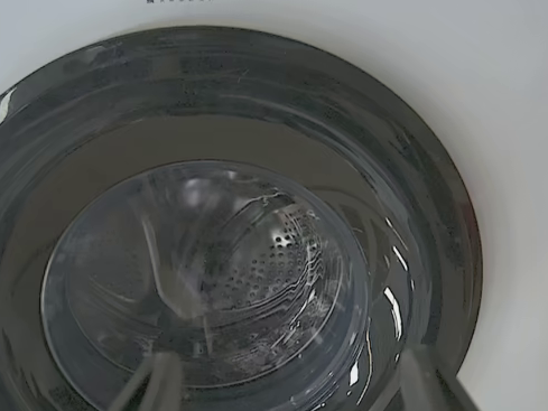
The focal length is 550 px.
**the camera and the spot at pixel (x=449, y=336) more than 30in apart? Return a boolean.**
False

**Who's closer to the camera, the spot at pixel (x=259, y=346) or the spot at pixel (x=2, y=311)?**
The spot at pixel (x=2, y=311) is the nearer one.

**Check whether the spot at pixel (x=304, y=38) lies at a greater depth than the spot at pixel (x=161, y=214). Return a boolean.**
False

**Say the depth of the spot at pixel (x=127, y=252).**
Maybe 20.1in.

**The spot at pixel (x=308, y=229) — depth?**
20.6in.

